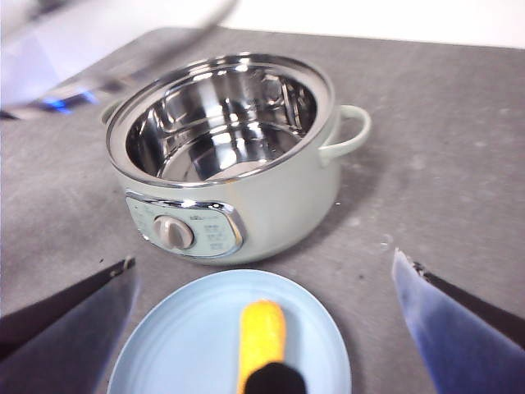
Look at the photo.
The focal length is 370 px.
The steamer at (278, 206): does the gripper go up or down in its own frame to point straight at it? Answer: down
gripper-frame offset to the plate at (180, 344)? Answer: left by 8.2 centimeters; down by 18.3 centimeters; forward by 15.8 centimeters
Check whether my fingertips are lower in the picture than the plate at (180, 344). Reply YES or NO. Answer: NO
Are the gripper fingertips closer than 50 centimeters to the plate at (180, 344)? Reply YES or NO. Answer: YES
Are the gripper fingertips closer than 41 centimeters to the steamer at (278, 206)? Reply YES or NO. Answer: YES
